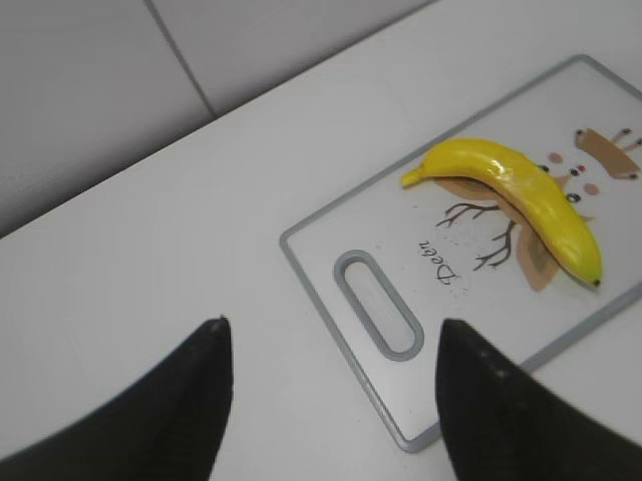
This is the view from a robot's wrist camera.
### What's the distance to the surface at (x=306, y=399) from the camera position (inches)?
16.3 in, roughly.

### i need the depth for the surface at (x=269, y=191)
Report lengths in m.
0.522 m.

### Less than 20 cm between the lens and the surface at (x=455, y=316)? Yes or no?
No.

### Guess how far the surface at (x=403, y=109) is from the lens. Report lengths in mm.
It's 531 mm away.

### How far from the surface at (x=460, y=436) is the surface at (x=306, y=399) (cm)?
Approximately 33.0 cm.

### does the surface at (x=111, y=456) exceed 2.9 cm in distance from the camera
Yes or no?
Yes.

